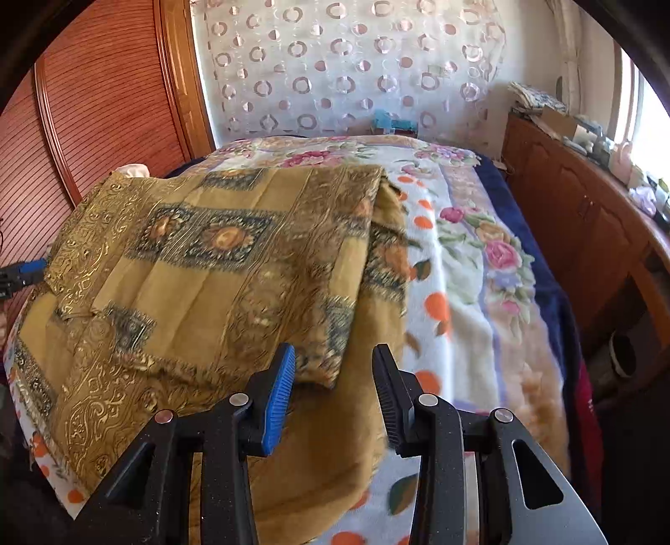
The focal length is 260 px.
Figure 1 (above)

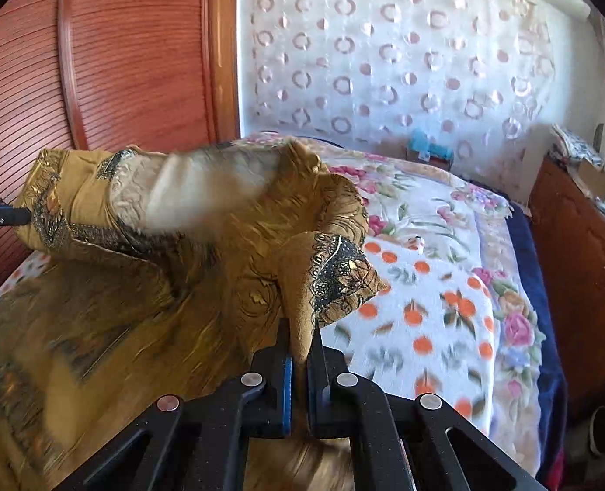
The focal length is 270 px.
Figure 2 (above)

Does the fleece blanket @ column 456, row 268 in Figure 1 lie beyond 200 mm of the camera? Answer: yes
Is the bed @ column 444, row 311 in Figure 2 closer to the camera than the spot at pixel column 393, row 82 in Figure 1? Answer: yes
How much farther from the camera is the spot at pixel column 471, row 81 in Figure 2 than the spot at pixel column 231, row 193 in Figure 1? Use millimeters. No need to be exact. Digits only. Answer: 957
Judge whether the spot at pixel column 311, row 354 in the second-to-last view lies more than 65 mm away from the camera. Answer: yes
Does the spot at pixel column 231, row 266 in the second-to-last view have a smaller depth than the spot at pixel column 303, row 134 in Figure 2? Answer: yes
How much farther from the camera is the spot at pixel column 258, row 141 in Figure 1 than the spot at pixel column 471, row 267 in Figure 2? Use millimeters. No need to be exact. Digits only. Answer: 528
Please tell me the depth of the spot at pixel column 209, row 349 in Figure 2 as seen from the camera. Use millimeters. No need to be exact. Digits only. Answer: 198
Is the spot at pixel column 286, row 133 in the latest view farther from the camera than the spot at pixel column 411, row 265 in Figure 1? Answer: yes
